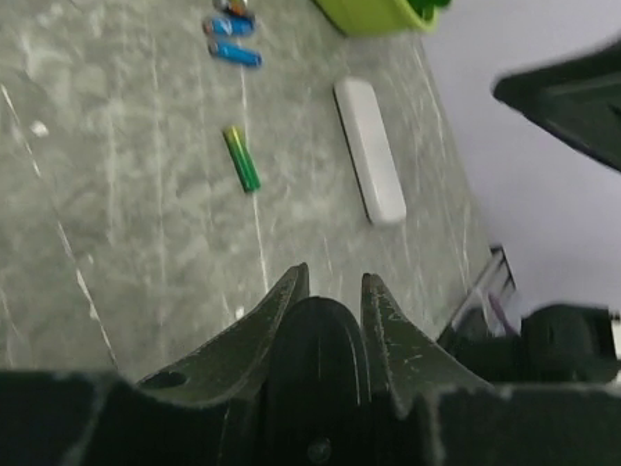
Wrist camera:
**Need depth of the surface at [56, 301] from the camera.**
23.8 centimetres

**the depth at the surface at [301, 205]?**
40.0 centimetres

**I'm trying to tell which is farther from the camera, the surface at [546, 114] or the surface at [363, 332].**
the surface at [546, 114]

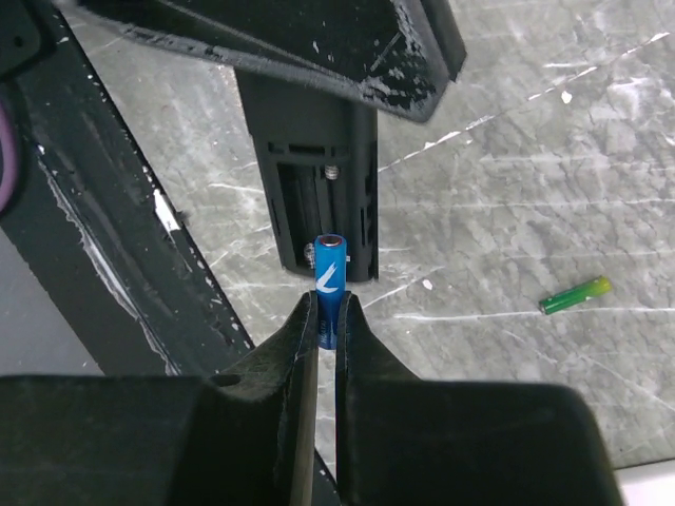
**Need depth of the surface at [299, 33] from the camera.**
9.1 centimetres

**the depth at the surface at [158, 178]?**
27.8 centimetres

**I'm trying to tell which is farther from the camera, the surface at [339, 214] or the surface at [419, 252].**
the surface at [419, 252]

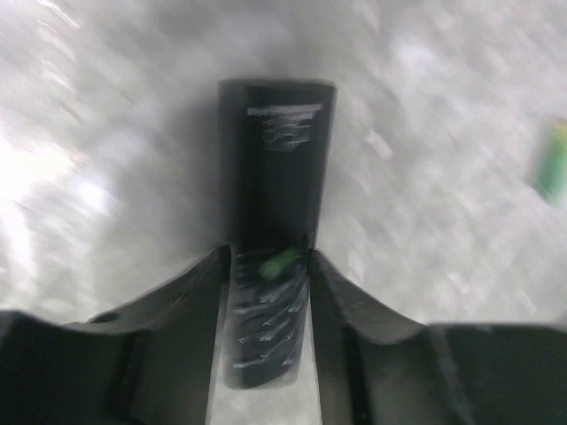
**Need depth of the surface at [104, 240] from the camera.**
13.9 centimetres

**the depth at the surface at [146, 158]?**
12.9 centimetres

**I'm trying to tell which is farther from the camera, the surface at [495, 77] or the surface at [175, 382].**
the surface at [495, 77]

